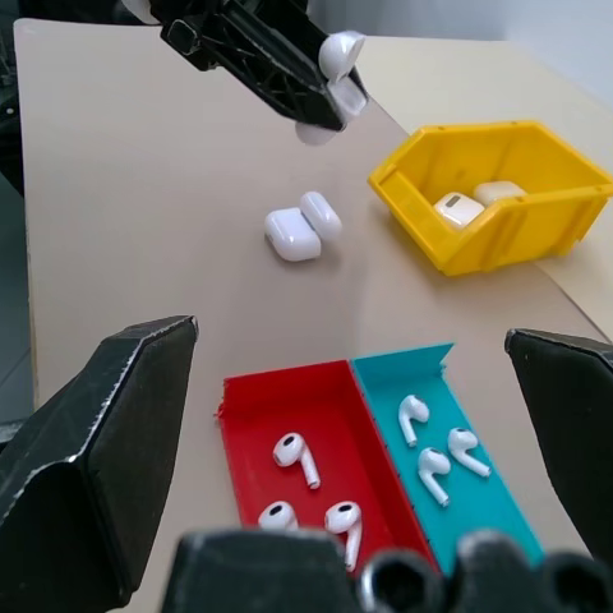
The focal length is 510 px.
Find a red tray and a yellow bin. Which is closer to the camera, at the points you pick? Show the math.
Red tray: pixel (313, 401), depth ≈ 29.6 cm
Yellow bin: pixel (443, 160), depth ≈ 45.1 cm
Comparison: 29.6 < 45.1
Answer: red tray
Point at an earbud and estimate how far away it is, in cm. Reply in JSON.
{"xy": [290, 450], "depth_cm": 26.4}
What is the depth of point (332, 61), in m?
0.22
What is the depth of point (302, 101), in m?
0.23
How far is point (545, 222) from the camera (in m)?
0.40
